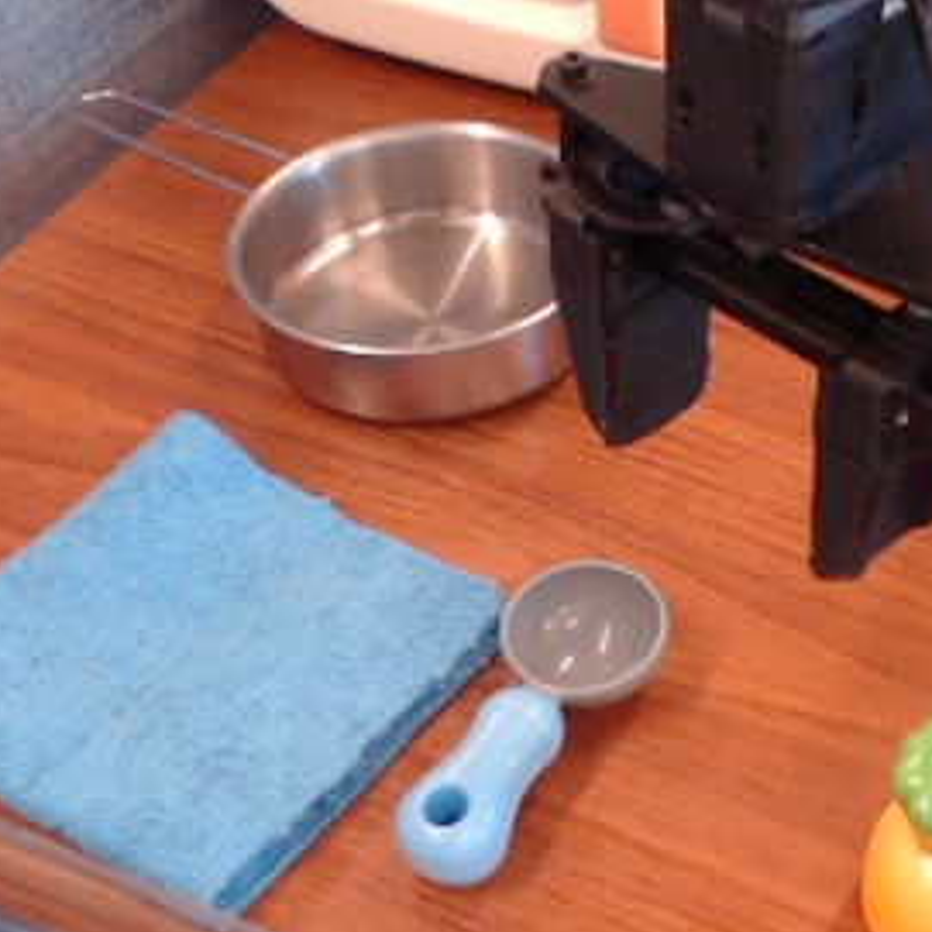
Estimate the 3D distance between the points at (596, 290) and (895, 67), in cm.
6.9
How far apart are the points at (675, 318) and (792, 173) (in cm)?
6.9
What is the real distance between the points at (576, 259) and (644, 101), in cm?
3.0
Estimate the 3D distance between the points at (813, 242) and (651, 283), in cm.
5.6
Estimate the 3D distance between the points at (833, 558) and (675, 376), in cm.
5.6
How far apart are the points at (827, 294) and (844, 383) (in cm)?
2.2
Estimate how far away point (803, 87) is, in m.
0.307
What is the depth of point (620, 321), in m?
0.370
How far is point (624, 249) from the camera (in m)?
0.357
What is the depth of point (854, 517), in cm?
34.5
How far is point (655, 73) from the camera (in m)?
0.356
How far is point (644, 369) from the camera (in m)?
0.383
